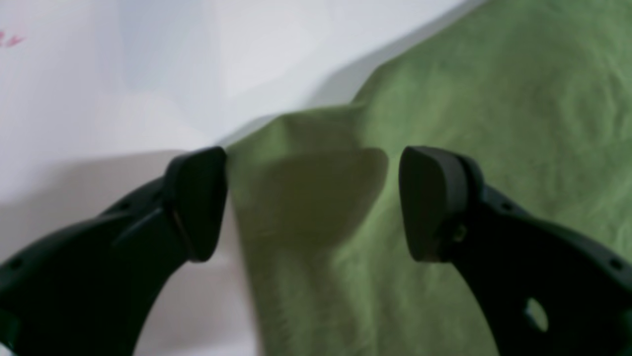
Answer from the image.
Camera distance of the spot at [296, 24]? (in cm) Answer: 12.6 centimetres
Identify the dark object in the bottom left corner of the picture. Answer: It is one of the gripper's black fingers.
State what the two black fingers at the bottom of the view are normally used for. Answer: Gripping and holding objects
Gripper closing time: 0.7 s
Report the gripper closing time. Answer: The gripper closing time is 0.7 s.
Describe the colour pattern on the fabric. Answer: Plain, solid green
